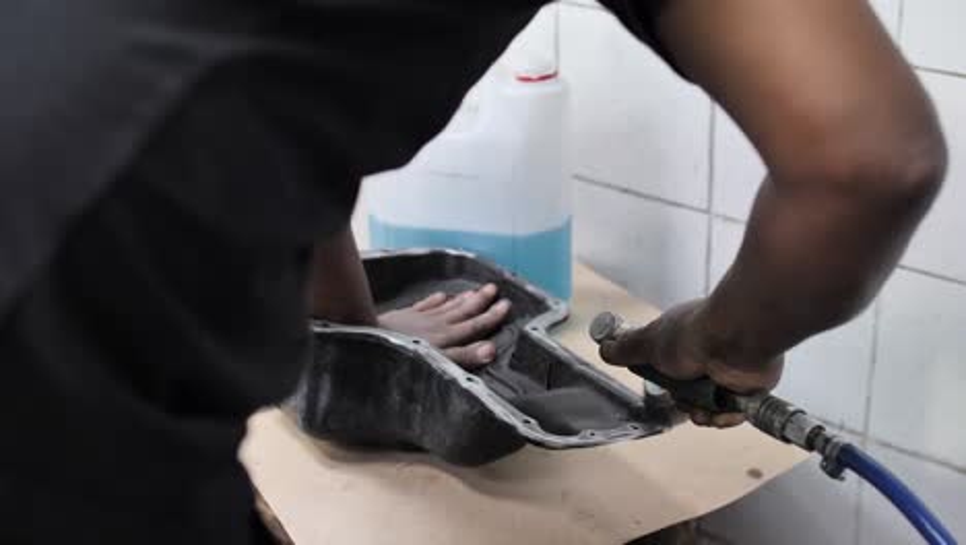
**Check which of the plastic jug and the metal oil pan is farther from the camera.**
The plastic jug

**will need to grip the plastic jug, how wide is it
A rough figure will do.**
0.2 m

